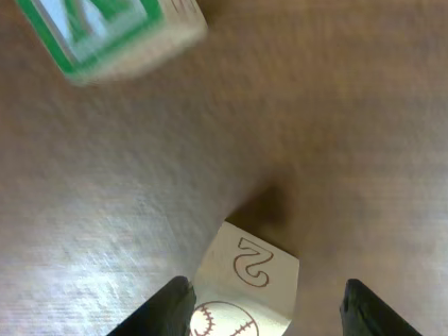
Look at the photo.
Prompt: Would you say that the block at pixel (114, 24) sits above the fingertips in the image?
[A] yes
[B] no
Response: [A]

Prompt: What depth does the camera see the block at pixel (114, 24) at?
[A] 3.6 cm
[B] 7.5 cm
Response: [B]

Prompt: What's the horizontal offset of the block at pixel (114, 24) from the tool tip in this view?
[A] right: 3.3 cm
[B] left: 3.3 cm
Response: [B]

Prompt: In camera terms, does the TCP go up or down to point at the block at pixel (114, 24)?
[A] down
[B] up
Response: [B]

